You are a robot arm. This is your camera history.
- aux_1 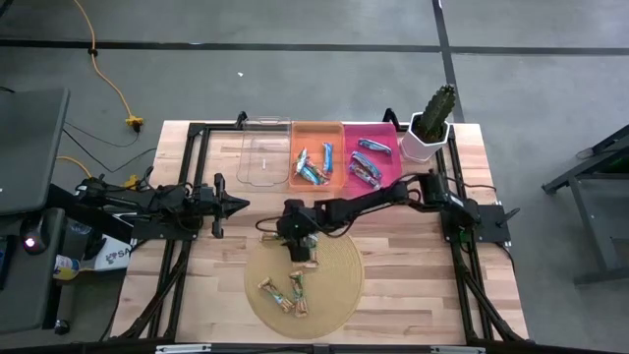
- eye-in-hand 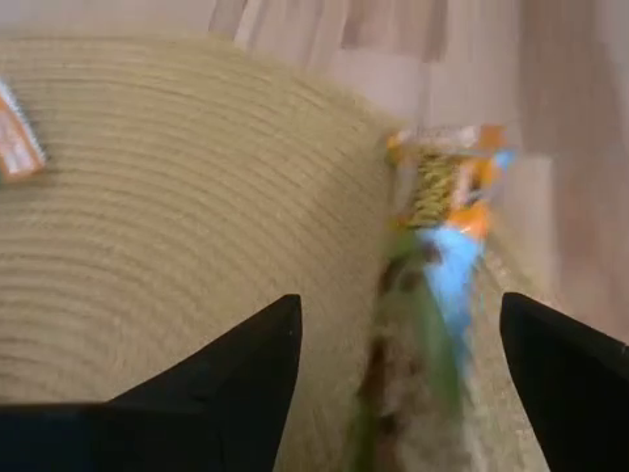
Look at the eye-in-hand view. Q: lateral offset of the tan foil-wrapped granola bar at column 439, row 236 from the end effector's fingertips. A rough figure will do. right by 0.01m
